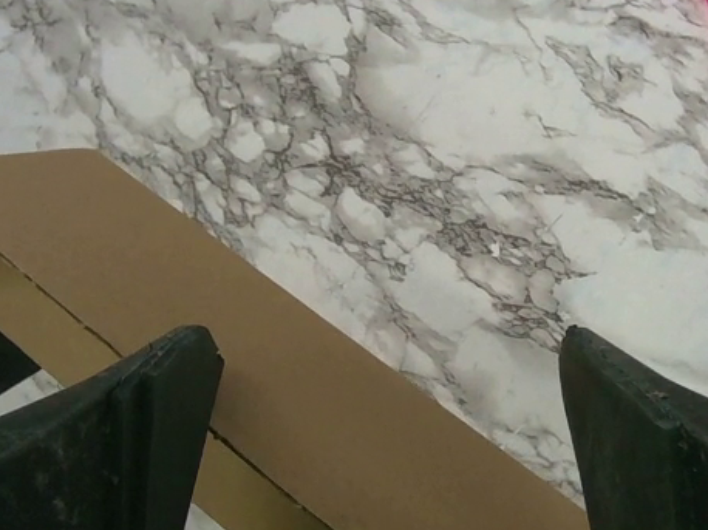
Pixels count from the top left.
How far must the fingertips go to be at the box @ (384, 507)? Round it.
The box @ (384, 507) is 4 centimetres away.
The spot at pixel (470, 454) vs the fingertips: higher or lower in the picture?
In the picture, the spot at pixel (470, 454) appears lower than the fingertips.
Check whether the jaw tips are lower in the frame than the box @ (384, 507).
No.
